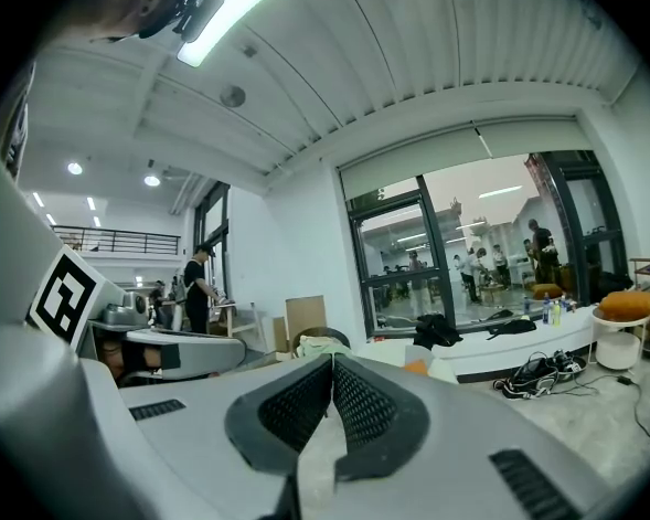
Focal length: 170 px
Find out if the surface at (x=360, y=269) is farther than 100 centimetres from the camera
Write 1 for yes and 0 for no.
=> 1
